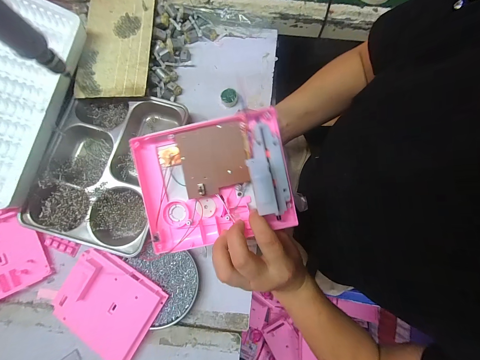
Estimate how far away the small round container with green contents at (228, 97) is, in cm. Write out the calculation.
Edge pixels: (229, 87), (229, 107)
True span ≈ 4.0 cm
Apparent span = 107 - 87 = 20 px
Focal length ≈ 210 px
Distance from the camera = focal length · true span / apparent span = 210 · 4.0 / 20 = 42.0 cm
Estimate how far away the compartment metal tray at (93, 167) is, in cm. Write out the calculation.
Edge pixels: (148, 97), (94, 247)
True span ≈ 29.1 cm
Apparent span = √((148 - 94)² + (247 - 97)²) = 159 px
Distance from the camera = focal length · true span / apparent span = 210 · 29.1 / 159 = 38.4 cm
